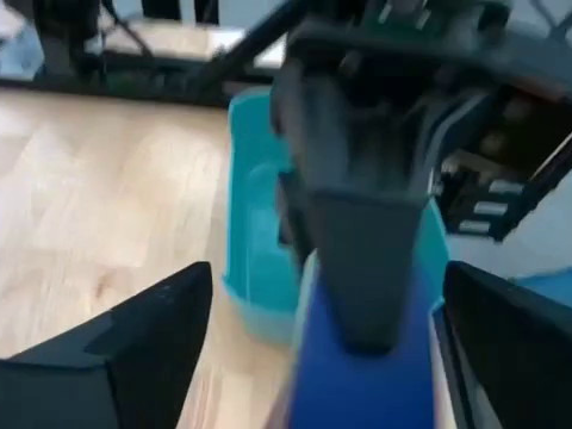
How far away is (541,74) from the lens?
0.12m

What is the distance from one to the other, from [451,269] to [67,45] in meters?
0.43

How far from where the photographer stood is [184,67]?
17.39 inches

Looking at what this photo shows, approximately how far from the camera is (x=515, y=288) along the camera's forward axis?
85mm

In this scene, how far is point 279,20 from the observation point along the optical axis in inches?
13.85

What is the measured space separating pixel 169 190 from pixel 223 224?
64 mm

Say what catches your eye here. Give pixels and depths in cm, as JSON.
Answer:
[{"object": "teal basket", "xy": [254, 215], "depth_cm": 34.9}]

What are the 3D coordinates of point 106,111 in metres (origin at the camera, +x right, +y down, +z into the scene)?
(-0.193, -0.111, 0.417)

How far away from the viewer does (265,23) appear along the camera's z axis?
0.36 metres

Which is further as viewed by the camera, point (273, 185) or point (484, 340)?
point (273, 185)

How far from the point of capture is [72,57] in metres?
0.40

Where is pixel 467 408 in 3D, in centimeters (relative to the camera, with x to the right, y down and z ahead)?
(12.7, 13.6, 26.5)

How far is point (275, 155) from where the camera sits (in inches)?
14.71

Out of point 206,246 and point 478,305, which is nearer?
point 478,305

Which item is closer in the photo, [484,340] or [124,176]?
[484,340]

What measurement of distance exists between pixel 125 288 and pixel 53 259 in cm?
6.6

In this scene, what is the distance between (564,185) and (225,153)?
5.420ft

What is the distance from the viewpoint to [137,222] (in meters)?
0.33
